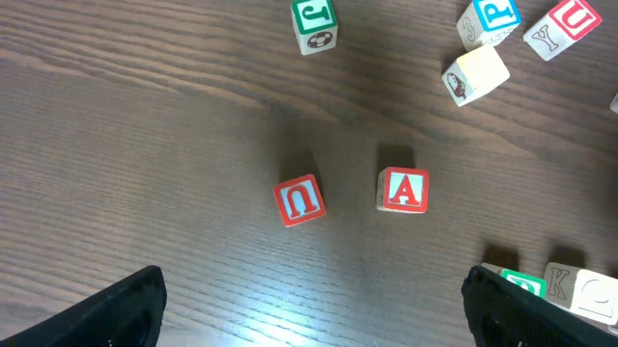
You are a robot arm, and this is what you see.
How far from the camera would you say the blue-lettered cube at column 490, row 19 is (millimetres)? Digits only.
232
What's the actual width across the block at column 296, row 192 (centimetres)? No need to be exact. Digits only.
3
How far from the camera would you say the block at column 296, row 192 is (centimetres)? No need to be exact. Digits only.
22
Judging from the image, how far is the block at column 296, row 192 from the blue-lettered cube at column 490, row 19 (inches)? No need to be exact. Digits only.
8
